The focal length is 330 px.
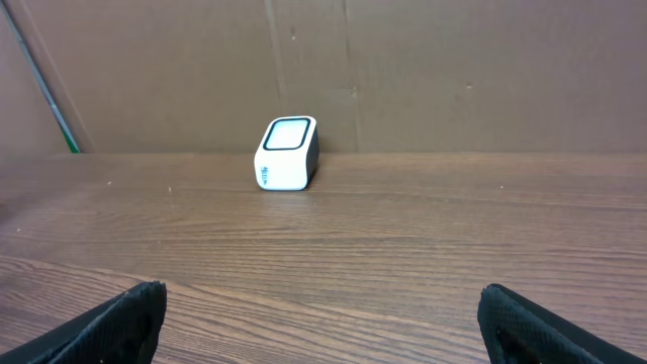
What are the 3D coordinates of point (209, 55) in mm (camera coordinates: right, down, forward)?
(-225, -255, 663)

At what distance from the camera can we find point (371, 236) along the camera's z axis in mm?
406

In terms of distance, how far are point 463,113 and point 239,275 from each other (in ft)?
1.460

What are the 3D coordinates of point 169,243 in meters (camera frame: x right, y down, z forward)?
(-0.209, 0.086, 0.451)

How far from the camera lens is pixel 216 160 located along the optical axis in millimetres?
718

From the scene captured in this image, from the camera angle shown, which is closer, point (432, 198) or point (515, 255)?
point (515, 255)

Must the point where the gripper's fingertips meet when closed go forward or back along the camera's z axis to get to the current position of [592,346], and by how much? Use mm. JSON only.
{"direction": "back", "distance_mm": 35}

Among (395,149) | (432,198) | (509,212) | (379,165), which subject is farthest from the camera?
(395,149)

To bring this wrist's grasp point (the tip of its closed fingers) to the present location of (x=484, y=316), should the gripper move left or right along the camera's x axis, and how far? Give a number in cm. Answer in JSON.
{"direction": "right", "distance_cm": 4.7}

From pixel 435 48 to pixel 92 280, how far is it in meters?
0.588

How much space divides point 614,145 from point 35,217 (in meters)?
0.977

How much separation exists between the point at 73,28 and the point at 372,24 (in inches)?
27.43

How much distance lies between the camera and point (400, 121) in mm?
600

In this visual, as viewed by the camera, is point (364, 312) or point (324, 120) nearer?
point (364, 312)

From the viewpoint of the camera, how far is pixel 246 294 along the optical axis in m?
0.345

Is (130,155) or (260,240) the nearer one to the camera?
(260,240)

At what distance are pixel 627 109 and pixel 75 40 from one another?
1095mm

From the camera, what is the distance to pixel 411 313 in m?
0.296

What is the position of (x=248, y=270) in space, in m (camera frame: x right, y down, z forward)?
(-0.084, 0.104, 0.379)

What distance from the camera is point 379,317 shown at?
29.7cm

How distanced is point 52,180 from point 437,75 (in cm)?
85.6

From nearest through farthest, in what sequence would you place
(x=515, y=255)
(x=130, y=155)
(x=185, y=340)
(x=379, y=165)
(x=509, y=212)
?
(x=185, y=340) < (x=515, y=255) < (x=509, y=212) < (x=379, y=165) < (x=130, y=155)

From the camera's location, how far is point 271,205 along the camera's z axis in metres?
0.507

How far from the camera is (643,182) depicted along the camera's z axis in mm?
431

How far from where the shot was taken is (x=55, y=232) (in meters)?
0.522

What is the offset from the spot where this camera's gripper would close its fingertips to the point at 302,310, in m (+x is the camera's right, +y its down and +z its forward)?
(-0.017, 0.091, 0.221)

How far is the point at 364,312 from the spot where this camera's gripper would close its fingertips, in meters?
0.231
